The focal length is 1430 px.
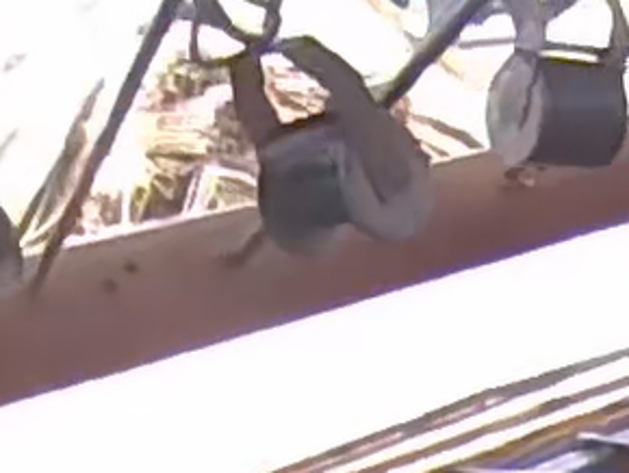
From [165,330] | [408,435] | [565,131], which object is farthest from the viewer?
[408,435]

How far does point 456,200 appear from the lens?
85.4cm

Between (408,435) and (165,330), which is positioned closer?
(165,330)

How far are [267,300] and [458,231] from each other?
132mm

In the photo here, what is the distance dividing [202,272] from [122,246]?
0.061 m

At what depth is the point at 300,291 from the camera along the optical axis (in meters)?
0.829

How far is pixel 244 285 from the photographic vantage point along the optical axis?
795 millimetres

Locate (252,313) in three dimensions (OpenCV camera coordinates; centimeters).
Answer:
(-3.5, 4.3, 80.6)

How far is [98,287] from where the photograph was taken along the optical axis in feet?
2.336

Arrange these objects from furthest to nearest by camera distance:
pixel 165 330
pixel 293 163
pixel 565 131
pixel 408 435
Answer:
pixel 408 435 > pixel 165 330 > pixel 565 131 > pixel 293 163

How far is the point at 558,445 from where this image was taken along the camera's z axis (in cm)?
98.3

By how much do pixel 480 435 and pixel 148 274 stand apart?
0.275 metres

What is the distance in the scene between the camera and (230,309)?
79.4 cm

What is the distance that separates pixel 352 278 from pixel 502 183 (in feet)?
0.353

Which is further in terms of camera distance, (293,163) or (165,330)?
(165,330)

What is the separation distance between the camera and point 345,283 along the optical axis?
2.781ft

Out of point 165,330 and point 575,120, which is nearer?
point 575,120

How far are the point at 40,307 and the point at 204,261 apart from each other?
0.108m

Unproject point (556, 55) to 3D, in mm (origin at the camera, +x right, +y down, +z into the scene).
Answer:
(99, -74, 585)

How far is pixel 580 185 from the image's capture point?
2.896 feet

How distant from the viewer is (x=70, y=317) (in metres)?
0.713

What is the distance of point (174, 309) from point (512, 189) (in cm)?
22.9

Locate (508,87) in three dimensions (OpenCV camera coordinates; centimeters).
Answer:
(8.1, -6.2, 59.8)
